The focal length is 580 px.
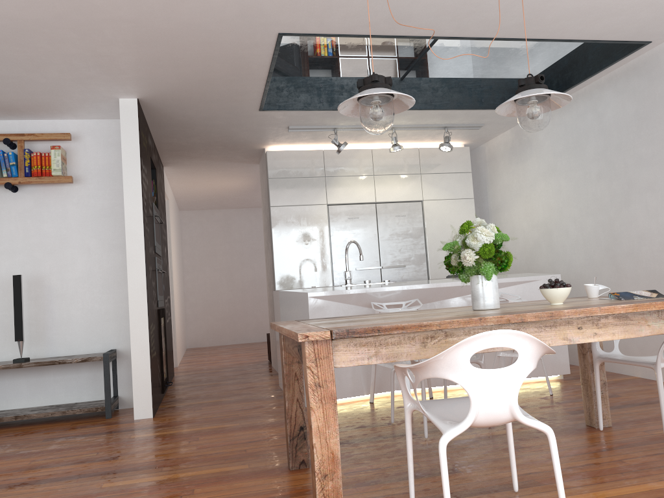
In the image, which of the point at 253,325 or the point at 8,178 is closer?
the point at 8,178

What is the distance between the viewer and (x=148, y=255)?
466 cm

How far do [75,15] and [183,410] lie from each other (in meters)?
2.96

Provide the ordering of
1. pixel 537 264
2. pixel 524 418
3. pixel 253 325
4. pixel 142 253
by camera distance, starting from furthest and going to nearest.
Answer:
pixel 253 325 → pixel 537 264 → pixel 142 253 → pixel 524 418

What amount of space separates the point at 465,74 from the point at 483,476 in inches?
155

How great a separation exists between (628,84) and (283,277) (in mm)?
3695

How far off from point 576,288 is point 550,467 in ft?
10.1

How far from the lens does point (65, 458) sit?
3396 mm

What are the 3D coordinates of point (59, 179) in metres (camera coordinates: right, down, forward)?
(-2.27, -0.58, 4.78)

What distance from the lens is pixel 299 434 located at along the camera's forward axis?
2.89m

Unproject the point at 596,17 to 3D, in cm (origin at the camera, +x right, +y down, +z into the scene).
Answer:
(171, -149, 371)

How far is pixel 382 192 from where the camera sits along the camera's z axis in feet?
21.4

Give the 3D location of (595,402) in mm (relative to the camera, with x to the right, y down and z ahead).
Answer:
(1485, 864, 3239)

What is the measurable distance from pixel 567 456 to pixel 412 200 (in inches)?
163

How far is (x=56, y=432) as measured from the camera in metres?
4.12

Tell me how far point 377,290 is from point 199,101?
214cm

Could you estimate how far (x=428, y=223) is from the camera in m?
6.61

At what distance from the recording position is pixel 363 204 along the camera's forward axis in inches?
255

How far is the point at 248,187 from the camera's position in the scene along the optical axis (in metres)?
8.74

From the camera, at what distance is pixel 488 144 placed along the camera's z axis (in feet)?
22.5

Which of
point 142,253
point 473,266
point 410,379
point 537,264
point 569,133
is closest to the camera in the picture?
point 410,379

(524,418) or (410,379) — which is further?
(410,379)

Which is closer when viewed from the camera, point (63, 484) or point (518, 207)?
point (63, 484)
